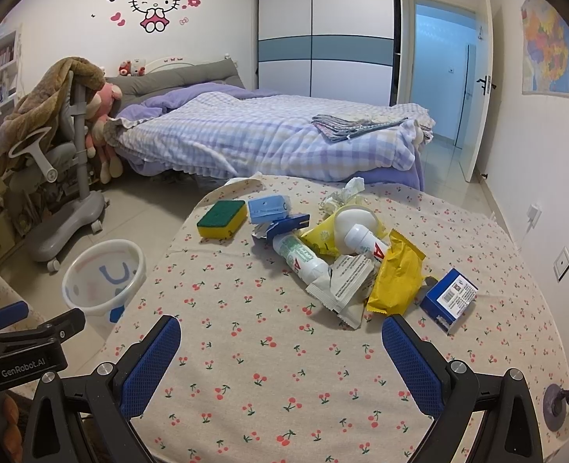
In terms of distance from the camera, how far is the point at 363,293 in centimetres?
27.3

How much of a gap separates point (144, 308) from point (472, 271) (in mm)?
536

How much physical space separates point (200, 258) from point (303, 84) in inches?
103.18

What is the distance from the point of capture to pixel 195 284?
12.15 inches

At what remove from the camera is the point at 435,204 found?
1.604 ft

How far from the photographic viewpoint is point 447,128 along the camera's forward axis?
9.860 feet

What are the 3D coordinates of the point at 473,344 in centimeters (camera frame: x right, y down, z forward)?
(25.4, 14.4, 22.0)

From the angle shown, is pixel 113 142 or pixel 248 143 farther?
pixel 113 142

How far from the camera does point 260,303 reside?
28.8 centimetres

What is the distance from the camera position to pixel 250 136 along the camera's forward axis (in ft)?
2.32

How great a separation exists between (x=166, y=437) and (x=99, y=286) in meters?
0.41

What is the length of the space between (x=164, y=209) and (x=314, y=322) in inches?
42.48

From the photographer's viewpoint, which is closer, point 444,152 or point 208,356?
point 208,356

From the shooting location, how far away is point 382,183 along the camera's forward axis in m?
0.55

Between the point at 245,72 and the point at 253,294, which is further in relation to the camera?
the point at 245,72

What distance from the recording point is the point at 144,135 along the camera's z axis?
1.02m

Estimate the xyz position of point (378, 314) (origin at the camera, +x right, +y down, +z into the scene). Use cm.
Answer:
(11.7, 10.1, 27.0)

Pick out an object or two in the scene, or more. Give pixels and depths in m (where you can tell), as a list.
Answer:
- cherry-print table (281, 364): 0.220 m
- white torn packet (344, 286): 0.264 m
- yellow wrapper (397, 282): 0.265 m
- light blue box (268, 208): 0.330 m
- stand (555, 408)
- dark blue box (451, 296): 0.261 m
